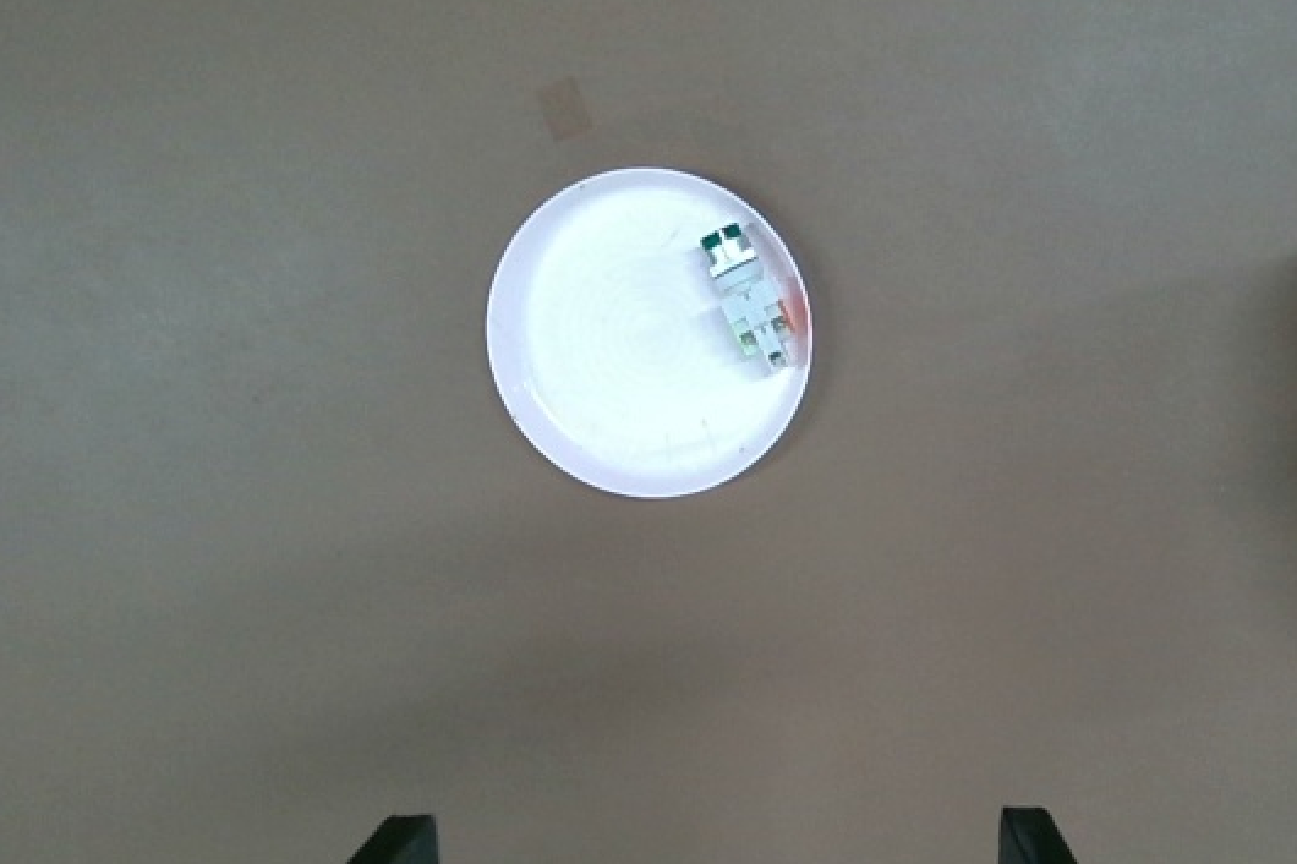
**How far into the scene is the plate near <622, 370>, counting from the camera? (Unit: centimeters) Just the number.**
55.6

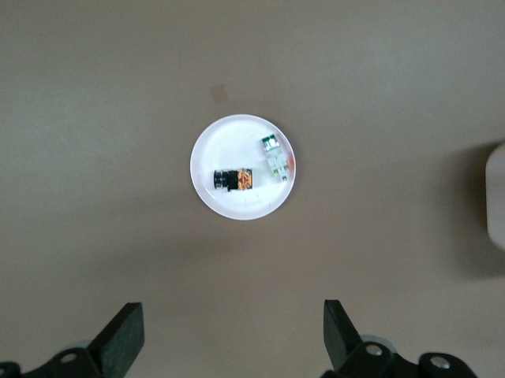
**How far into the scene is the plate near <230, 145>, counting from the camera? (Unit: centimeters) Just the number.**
54.5

